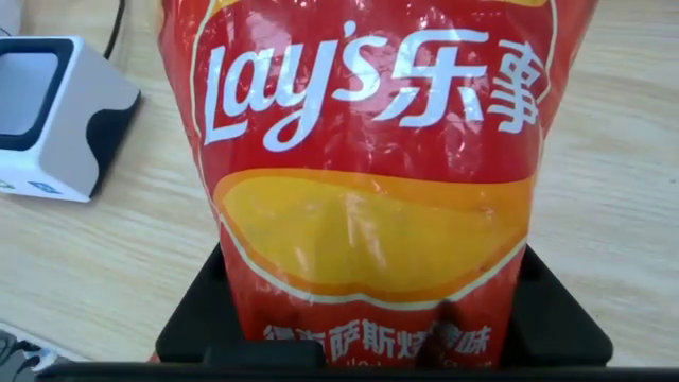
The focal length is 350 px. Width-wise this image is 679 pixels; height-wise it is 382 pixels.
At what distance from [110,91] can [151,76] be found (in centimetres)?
5.0

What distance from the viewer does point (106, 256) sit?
0.259 metres

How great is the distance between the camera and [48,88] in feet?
0.797

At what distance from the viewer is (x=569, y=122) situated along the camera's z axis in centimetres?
22.1

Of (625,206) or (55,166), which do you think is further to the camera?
(55,166)

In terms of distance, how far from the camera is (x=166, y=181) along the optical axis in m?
0.272

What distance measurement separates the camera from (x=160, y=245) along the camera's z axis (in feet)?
0.828

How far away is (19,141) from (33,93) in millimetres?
37

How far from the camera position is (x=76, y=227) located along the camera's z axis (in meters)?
0.274

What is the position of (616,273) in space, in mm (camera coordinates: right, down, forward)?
(152, 44, 189)

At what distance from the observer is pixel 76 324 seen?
0.805 ft

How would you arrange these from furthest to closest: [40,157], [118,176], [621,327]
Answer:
[118,176]
[40,157]
[621,327]

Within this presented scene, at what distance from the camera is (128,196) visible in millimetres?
274

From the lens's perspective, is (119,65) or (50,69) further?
(119,65)

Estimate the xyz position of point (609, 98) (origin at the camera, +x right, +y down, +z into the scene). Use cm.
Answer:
(17.4, -6.1, 22.1)

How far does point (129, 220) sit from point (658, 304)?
34.1cm

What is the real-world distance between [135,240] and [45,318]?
0.085 m

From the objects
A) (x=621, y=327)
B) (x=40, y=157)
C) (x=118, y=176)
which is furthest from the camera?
(x=118, y=176)

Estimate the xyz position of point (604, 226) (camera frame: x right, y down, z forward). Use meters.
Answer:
(0.152, 0.019, 0.198)

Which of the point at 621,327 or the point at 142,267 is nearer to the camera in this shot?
the point at 621,327

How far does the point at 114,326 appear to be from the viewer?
0.238 metres

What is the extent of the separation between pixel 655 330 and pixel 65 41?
0.419 metres

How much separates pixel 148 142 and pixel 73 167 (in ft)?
0.185
